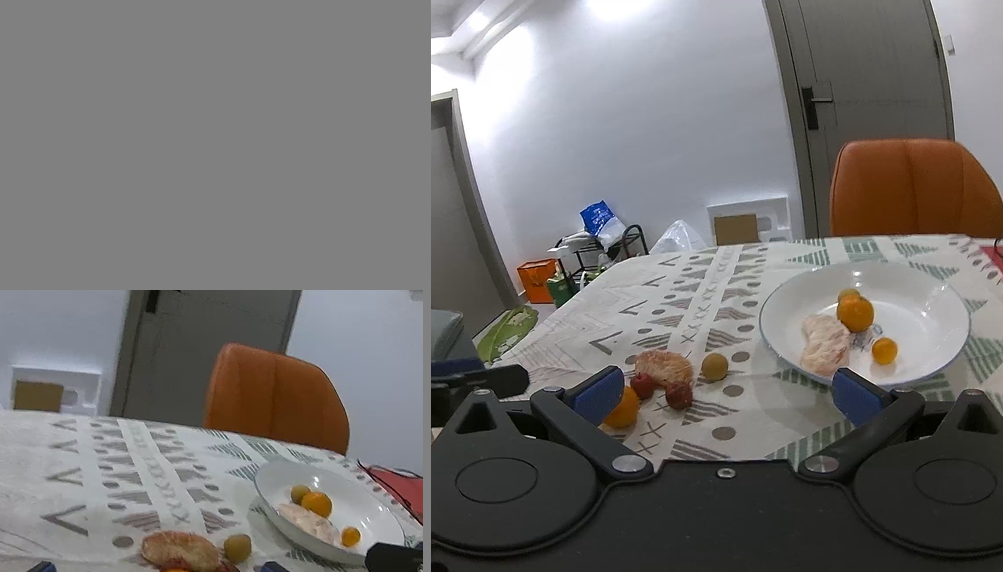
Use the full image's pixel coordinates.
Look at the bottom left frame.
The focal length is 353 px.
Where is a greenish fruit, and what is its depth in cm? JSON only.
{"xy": [299, 492], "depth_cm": 42.7}
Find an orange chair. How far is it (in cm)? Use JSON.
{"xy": [275, 399], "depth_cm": 90.8}
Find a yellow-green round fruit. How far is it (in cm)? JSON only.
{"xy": [236, 547], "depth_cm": 31.5}
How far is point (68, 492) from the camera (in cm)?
36.1
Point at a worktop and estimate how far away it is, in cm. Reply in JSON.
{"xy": [12, 492], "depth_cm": 33.9}
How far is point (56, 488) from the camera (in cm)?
36.5
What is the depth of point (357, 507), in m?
0.433
